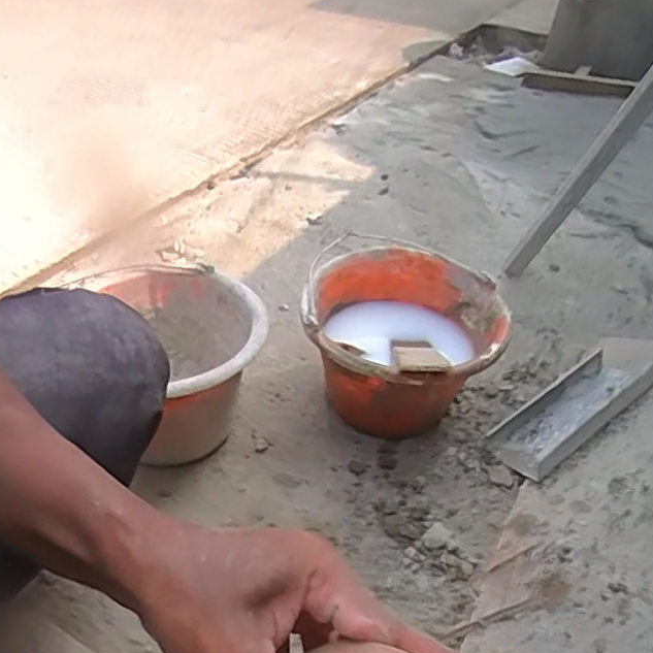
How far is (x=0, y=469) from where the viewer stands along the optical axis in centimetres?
28.8

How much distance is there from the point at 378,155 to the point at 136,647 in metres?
1.297

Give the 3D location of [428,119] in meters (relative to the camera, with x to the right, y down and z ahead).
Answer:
(0.283, -0.577, 1.746)

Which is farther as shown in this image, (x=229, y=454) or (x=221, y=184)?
(x=221, y=184)

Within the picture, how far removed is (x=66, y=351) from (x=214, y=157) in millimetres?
1136

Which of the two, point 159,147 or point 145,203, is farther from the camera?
point 159,147

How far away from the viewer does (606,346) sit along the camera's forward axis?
926 mm

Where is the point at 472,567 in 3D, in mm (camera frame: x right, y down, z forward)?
(154, 254, 636)

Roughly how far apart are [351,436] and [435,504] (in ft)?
0.469

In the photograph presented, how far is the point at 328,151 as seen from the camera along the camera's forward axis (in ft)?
5.120

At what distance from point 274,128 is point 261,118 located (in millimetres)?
110

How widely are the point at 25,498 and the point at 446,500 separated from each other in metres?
0.532

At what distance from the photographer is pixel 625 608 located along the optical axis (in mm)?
570

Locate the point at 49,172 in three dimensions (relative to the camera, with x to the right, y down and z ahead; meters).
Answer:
(-0.614, -0.340, 1.331)

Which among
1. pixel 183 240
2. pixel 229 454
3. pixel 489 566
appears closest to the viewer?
pixel 489 566

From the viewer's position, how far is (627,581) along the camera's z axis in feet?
1.953

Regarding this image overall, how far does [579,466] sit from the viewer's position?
0.739 metres

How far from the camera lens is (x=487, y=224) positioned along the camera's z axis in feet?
4.252

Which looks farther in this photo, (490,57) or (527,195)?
(490,57)

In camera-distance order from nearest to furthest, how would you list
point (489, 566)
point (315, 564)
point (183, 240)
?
point (315, 564) < point (489, 566) < point (183, 240)

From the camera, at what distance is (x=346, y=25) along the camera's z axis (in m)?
2.350

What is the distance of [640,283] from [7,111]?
5.187ft

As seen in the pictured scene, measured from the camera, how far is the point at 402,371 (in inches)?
25.50
